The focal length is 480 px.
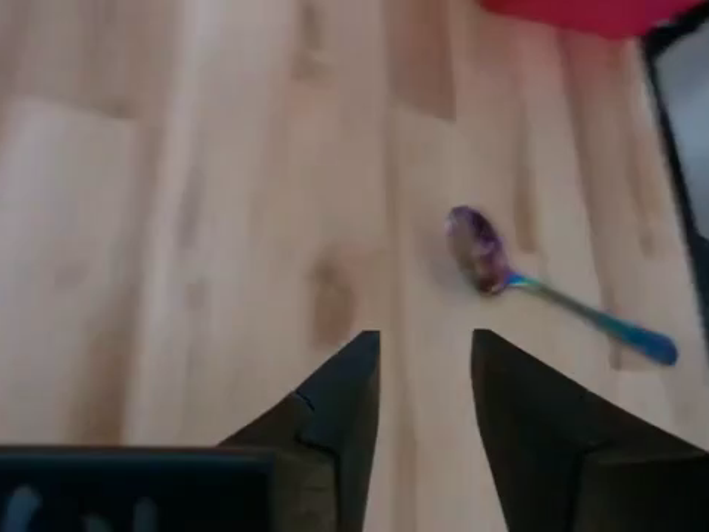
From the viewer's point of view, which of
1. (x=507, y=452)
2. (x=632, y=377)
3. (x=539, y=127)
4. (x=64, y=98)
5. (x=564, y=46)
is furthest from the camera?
(x=564, y=46)

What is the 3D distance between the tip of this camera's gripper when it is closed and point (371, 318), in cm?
7.9

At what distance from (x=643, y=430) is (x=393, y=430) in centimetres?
12.5

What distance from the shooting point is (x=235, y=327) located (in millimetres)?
165

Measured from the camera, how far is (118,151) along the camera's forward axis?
0.545 feet

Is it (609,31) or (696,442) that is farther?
(609,31)

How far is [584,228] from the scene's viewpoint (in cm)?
25.7

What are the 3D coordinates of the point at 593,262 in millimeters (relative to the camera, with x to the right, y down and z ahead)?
(130, -2, 251)

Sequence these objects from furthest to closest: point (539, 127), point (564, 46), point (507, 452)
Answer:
point (564, 46), point (539, 127), point (507, 452)

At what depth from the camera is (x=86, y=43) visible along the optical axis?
17.2 centimetres

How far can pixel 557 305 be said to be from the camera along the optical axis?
0.231 metres

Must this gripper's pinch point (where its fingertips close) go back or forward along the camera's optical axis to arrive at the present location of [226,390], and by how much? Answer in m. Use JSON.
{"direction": "forward", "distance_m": 0.049}

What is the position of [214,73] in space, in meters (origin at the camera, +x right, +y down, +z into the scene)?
(-0.054, -0.075, 0.190)

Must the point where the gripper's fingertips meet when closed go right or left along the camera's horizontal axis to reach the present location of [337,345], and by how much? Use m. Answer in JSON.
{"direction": "left", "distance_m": 0.024}

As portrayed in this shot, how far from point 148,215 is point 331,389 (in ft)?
0.381

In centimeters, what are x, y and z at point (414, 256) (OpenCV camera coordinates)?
(2.6, -0.4, 20.3)

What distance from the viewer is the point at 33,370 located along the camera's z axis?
5.46 inches

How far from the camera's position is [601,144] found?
287 millimetres

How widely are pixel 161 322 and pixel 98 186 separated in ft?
0.160

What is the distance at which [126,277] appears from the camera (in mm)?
156

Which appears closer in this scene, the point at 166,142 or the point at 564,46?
the point at 166,142

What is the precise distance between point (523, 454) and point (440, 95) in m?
0.202

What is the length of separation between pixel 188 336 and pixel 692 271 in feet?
0.987

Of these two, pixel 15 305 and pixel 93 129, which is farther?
pixel 93 129

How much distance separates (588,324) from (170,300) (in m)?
0.196

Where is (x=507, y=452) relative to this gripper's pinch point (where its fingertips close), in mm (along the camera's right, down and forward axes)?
(8, 12, -28)

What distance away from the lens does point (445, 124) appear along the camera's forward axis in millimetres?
234
